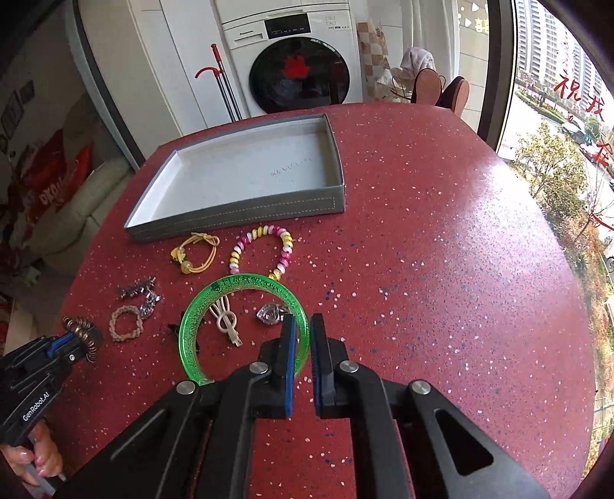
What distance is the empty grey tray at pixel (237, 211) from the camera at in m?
0.242
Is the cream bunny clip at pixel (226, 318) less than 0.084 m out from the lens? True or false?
False.
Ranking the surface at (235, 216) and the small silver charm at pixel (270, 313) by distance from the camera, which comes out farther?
surface at (235, 216)
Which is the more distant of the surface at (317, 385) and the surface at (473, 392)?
surface at (473, 392)
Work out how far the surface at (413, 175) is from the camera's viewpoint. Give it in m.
0.268
